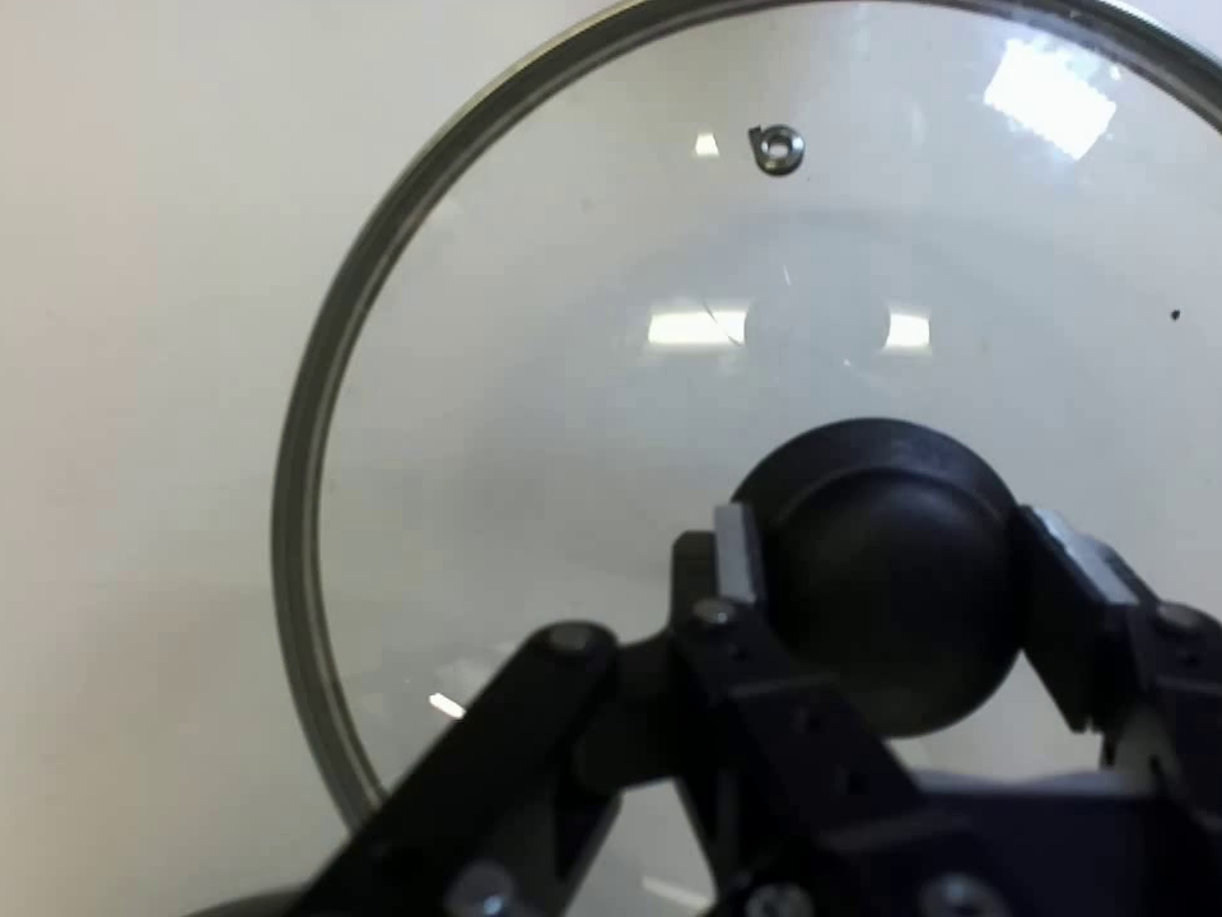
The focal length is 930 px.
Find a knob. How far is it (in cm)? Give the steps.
Position in the image: (891, 573)
Endpoints: (853, 420), (940, 729)
Size in the image = sqrt((940 - 853)^2 + (729 - 420)^2) = 321 px
Actual size: about 5.6 cm
Depth = focal length * actual size / size in the image = 930 * 5.6 / 321 = 16.2 cm
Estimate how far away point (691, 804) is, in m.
0.123
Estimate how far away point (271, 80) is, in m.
0.300
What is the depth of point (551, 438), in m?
0.300
